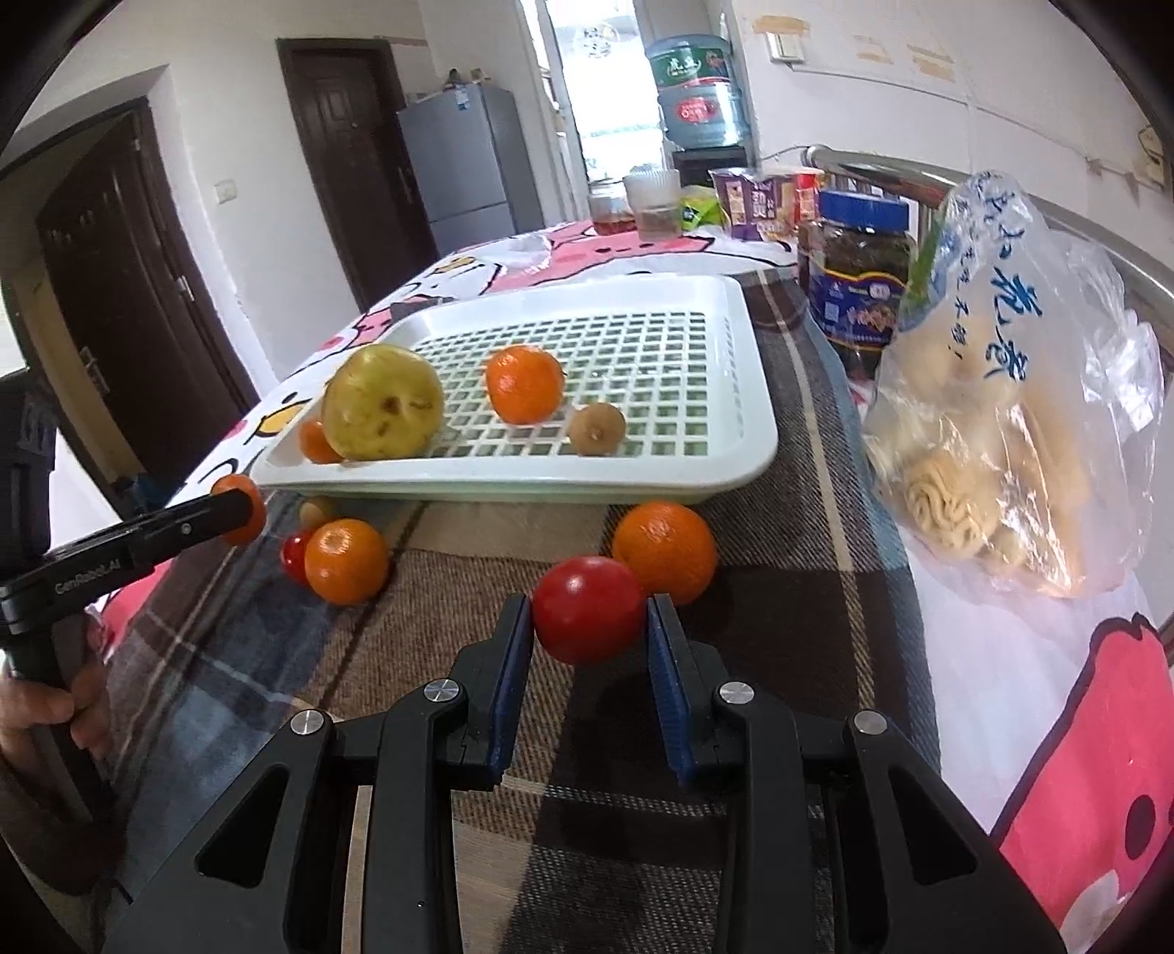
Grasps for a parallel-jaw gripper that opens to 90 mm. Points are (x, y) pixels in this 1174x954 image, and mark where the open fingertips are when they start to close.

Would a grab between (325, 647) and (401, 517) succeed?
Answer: No

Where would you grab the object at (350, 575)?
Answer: [[293, 602], [429, 546]]

